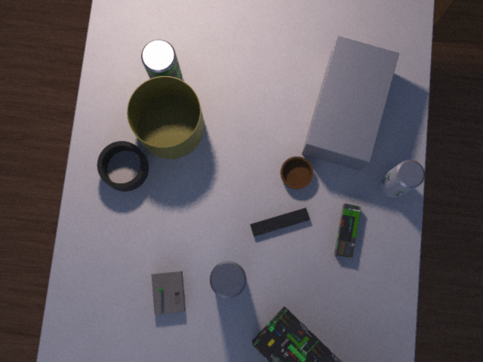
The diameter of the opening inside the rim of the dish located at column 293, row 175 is 0.058m.
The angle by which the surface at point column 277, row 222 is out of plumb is 90°.
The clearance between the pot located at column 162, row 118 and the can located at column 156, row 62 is 0.005m.
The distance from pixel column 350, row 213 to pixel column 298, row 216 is 0.103m.
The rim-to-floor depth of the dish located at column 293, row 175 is 0.018m.
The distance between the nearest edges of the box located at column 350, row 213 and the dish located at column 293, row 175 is 0.080m.
